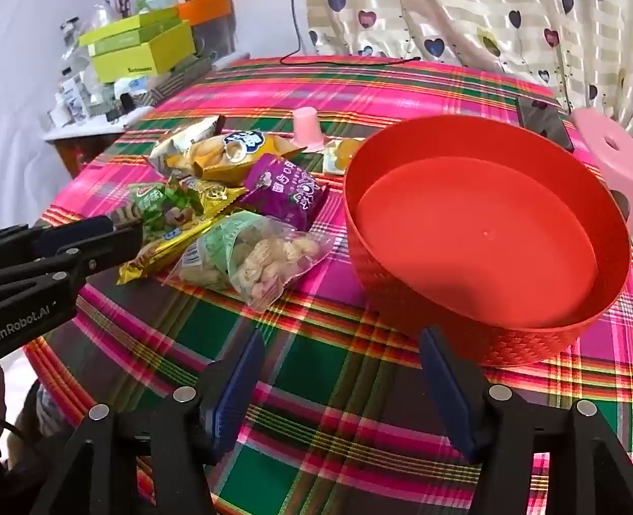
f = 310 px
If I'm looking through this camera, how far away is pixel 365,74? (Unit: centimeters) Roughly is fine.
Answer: 49 cm
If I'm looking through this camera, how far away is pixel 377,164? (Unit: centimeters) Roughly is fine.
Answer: 25 cm
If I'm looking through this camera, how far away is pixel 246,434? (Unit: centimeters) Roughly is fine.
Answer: 15 cm
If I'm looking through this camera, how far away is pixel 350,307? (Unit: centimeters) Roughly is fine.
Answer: 20 cm
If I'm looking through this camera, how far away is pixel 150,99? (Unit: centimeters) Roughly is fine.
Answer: 57 cm
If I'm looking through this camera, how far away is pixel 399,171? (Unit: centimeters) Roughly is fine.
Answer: 27 cm
